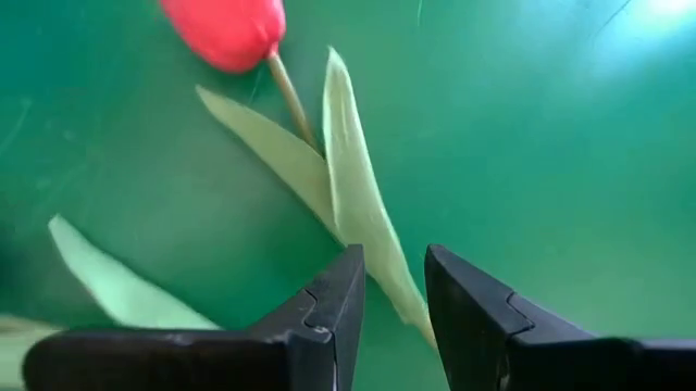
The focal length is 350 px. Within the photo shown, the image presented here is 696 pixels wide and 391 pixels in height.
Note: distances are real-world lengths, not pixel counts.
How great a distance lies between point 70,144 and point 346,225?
0.098m

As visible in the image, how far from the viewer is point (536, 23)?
0.516 feet

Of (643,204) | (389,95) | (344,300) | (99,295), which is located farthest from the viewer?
(643,204)

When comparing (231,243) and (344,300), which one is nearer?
(344,300)

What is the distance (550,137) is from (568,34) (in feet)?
0.165

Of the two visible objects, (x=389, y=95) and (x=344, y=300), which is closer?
(x=344, y=300)

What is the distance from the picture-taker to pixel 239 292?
125mm

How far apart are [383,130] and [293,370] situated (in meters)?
0.108

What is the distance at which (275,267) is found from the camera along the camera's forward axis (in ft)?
0.416

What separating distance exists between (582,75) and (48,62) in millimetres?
214

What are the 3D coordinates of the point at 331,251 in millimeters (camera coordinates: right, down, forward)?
(-7, 19, 131)

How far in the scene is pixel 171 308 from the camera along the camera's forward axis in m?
0.116

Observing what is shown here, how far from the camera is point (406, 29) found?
0.144 metres

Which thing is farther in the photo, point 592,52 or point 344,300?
point 592,52

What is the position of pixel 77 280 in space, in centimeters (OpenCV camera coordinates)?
(-9.0, 2.7, 11.4)

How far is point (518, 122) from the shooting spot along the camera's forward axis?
15.2 cm

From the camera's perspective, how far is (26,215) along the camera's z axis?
0.114m

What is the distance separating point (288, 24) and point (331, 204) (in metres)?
0.071

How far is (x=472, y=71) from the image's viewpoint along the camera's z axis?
0.149 metres

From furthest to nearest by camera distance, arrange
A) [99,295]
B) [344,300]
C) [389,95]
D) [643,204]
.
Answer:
1. [643,204]
2. [389,95]
3. [99,295]
4. [344,300]

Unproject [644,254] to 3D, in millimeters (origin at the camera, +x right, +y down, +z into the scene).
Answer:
(135, 26, 160)

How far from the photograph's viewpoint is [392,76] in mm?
141

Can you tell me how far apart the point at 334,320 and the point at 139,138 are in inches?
3.92
